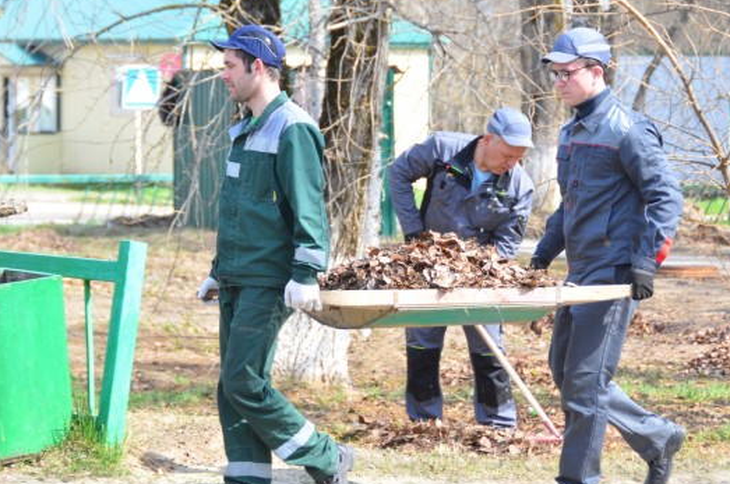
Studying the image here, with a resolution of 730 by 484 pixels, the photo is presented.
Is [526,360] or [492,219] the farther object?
[526,360]

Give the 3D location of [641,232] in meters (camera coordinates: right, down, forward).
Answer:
(1.14, -0.04, 11.60)

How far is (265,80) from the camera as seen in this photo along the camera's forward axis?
11.2 meters

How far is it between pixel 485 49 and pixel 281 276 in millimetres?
6884

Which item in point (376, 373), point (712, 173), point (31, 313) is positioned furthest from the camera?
point (376, 373)

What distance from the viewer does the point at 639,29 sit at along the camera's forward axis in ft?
70.5

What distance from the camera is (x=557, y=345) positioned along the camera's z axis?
12.0 meters

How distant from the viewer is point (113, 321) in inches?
532

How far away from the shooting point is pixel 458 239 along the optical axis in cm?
1229

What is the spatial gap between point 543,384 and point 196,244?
18.2 meters

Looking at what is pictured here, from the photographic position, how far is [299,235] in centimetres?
1056

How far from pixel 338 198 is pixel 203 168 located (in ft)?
69.0

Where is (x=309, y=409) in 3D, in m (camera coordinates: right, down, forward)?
(-0.33, 0.98, 16.47)

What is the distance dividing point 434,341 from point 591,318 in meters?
3.26

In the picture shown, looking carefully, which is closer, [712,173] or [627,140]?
[627,140]

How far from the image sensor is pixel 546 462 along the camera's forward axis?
13.8m

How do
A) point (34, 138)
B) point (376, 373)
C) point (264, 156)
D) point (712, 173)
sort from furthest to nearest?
point (34, 138) → point (376, 373) → point (712, 173) → point (264, 156)

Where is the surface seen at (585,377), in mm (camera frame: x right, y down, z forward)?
(909, 558, 11595)

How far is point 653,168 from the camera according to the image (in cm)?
1133

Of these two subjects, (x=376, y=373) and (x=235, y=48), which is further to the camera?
(x=376, y=373)

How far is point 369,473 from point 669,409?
11.9ft

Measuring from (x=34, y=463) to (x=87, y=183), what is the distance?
39811mm

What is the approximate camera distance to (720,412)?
16.2m
